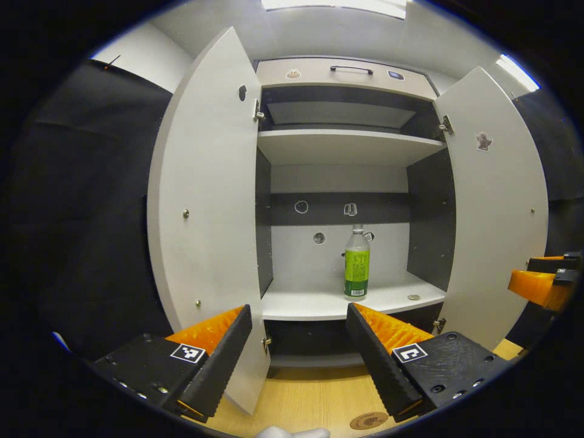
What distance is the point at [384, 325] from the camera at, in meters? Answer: 0.102
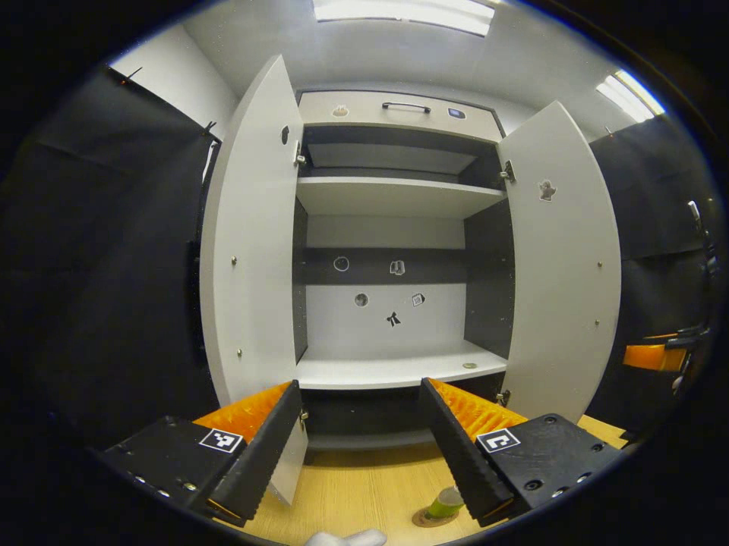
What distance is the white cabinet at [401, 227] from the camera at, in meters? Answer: 0.688
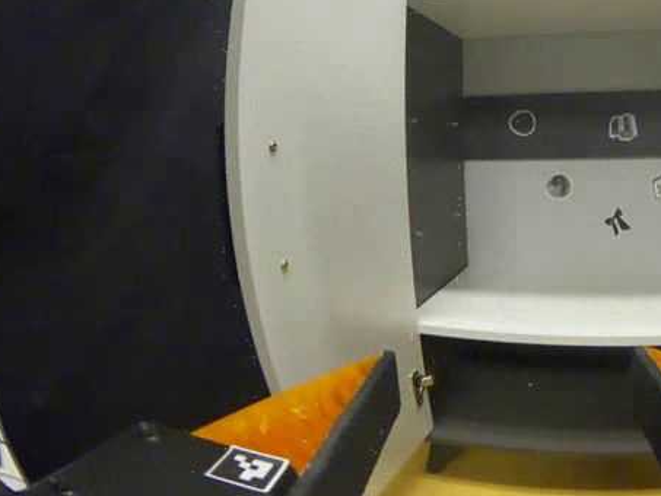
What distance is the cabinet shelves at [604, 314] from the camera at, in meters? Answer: 0.483
